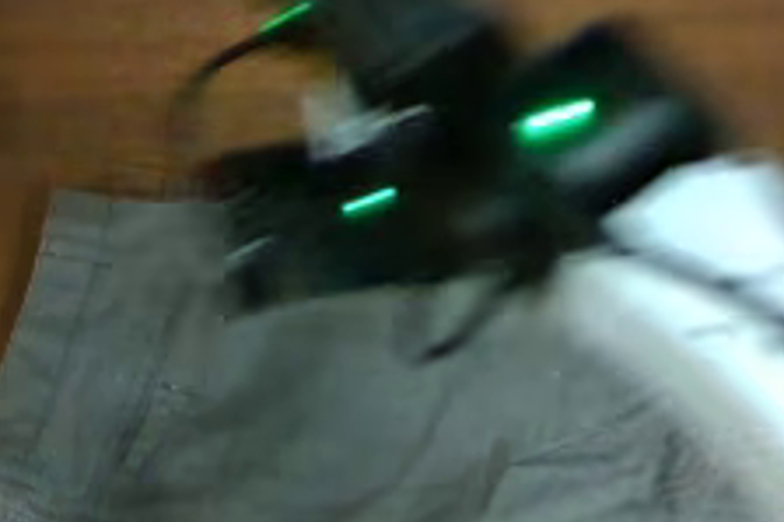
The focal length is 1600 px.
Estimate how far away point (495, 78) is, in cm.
53.4
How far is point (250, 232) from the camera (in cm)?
65.5
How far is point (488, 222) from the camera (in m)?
0.48
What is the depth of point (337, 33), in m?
0.55
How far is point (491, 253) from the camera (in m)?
0.49
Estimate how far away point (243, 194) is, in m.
0.66
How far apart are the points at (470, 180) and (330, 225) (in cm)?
16.7
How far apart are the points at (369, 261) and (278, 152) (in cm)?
5.7
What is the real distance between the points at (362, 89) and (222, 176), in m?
0.11
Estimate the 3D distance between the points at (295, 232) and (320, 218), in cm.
1.2
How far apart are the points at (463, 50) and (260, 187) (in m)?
0.15
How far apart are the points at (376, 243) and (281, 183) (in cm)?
4.7
